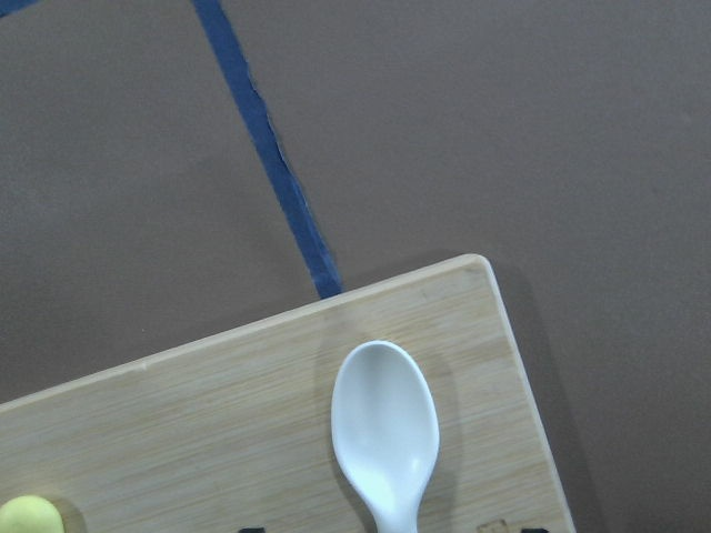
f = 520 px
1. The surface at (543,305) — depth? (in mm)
From where the picture was taken, the surface at (543,305) is about 186 millimeters away.
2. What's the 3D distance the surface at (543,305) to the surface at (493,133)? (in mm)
The surface at (543,305) and the surface at (493,133) sit about 65 millimeters from each other.
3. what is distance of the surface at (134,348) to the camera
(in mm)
In this image, the depth of the surface at (134,348) is roughly 190 millimeters.
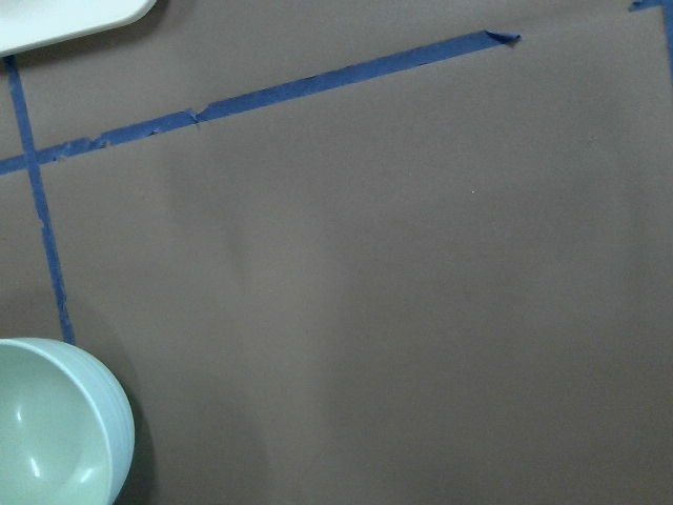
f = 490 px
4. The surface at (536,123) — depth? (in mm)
From where the picture was taken, the surface at (536,123) is about 264 millimeters away.
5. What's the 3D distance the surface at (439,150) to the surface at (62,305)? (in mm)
The surface at (439,150) and the surface at (62,305) sit about 279 millimeters from each other.
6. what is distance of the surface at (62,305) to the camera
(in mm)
In this image, the depth of the surface at (62,305) is roughly 345 millimeters.
